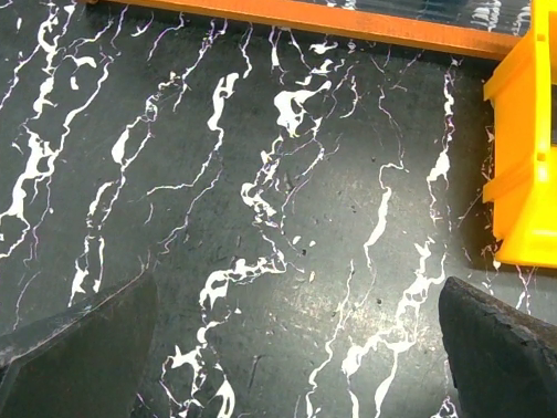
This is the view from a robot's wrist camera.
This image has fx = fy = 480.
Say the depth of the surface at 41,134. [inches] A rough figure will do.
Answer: about 14 in
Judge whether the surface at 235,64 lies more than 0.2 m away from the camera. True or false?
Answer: true
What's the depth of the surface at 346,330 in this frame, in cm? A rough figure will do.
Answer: about 33 cm
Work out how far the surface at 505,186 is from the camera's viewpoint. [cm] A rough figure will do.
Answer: about 32 cm
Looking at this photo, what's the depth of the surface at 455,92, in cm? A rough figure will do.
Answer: about 39 cm
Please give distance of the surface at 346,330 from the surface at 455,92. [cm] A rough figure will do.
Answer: about 22 cm
